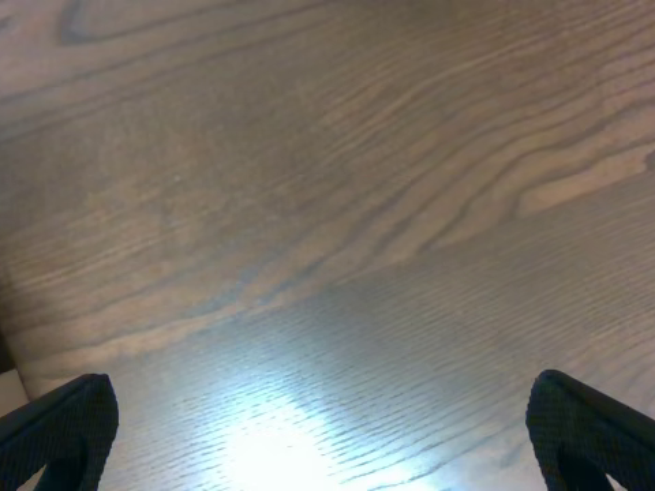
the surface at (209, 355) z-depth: 34.7 cm.
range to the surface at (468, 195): 33.5 cm.
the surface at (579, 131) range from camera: 33.0 cm.
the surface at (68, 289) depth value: 34.7 cm.
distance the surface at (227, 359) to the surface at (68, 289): 13.8 cm.
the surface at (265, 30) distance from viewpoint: 33.3 cm.
